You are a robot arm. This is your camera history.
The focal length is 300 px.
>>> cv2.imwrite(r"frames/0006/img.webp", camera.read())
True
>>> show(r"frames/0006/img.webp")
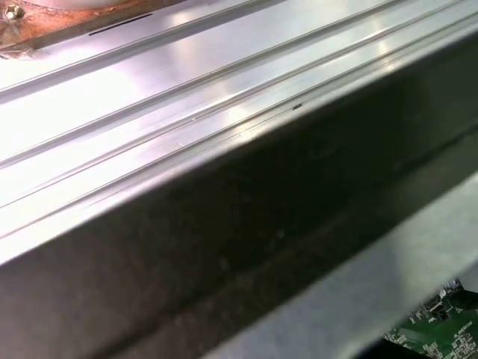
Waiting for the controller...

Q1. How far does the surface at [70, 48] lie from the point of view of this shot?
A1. 0.186 metres

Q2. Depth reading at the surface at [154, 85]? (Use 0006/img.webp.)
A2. 0.192 metres

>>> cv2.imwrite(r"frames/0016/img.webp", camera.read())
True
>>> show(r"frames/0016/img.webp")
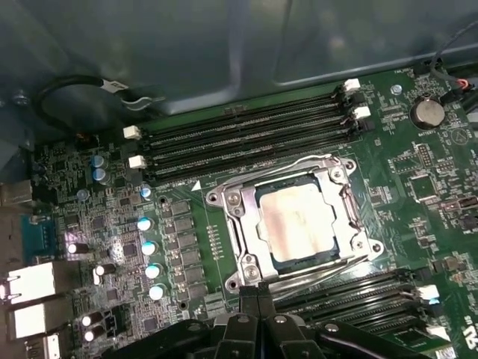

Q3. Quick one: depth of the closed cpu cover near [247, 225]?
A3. 0.184 metres

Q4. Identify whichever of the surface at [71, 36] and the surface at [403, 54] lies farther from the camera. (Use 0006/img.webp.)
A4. the surface at [403, 54]

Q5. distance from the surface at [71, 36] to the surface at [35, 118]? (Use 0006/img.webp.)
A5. 0.058 metres

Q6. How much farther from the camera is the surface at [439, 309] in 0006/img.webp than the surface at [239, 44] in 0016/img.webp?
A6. 0.035 metres

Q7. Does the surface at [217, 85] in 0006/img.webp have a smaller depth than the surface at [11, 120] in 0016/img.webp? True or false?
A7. false

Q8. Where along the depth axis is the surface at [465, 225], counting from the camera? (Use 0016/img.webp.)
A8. 0.193 metres

